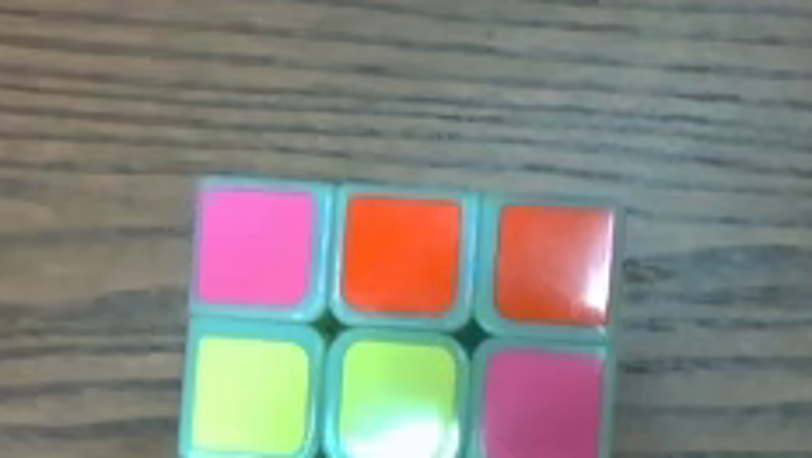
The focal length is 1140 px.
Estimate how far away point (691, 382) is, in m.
0.197
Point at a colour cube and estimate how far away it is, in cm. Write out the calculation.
Location: (404, 305)
Opposite edges: (182, 387), (611, 420)
Size in the image = sqrt((611 - 182)^2 + (420 - 387)^2) = 430 px
Real size: about 5.5 cm
Distance from the camera = focal length * real size / size in the image = 1140 * 5.5 / 430 = 14.6 cm
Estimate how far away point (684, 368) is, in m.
0.197
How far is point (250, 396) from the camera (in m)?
0.145
